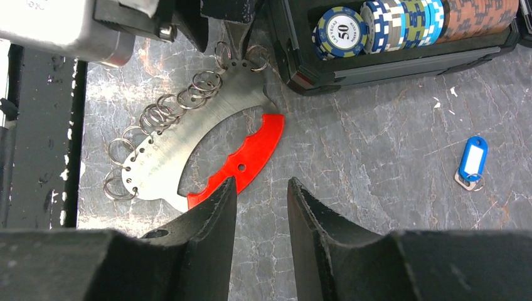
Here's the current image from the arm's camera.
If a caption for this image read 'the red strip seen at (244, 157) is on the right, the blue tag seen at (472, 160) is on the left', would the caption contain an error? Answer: Yes
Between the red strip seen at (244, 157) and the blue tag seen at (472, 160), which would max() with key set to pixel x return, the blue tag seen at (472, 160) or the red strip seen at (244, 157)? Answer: The blue tag
